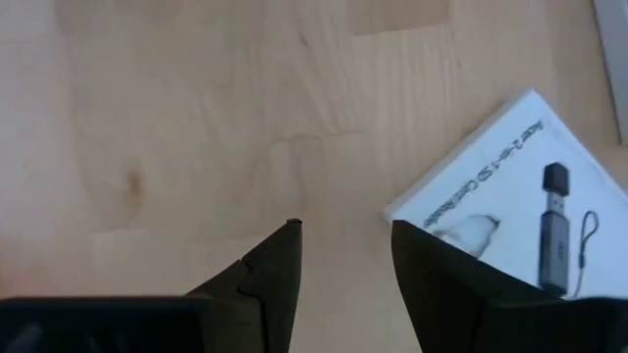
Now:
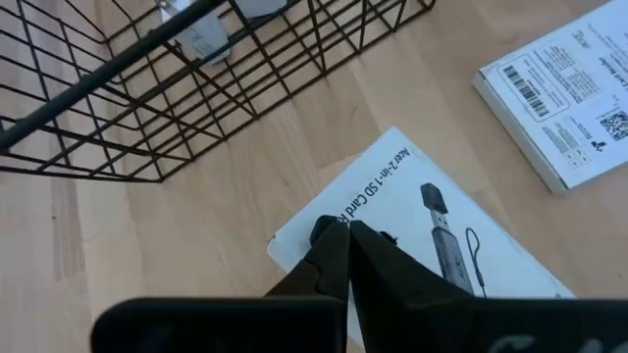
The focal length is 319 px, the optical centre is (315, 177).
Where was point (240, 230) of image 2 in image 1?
[228, 91]
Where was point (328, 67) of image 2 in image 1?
out of view
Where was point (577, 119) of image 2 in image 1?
out of view
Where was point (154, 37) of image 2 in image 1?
moved
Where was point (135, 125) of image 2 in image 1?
out of view
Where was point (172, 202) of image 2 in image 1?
[127, 25]
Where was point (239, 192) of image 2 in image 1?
[235, 37]
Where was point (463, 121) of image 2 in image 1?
[555, 22]
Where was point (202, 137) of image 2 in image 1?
out of view
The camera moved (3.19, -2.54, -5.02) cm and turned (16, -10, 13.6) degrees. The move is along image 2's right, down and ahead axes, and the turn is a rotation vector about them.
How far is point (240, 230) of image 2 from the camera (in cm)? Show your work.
Match in image 1: (228, 91)
Lens distortion: small
Without the rotation = (228, 91) rotated by (-16, 10, -13.6) degrees = (281, 198)
Shift in x = 281 - 240 = 41 px
Pixels from centre = 281 - 315 = -34 px
Depth = (focal length × move right - pixels from centre × move ahead) / shift = (319 × 3.19 - (-34) × (-5.02)) / 41 = (1017.61 - 170.68) / 41 = 846.93 / 41 = 20.7 cm
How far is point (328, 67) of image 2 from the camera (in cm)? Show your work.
Match in image 1: out of view, so can't triangulate
Depth by eye ≈ 22.8 cm
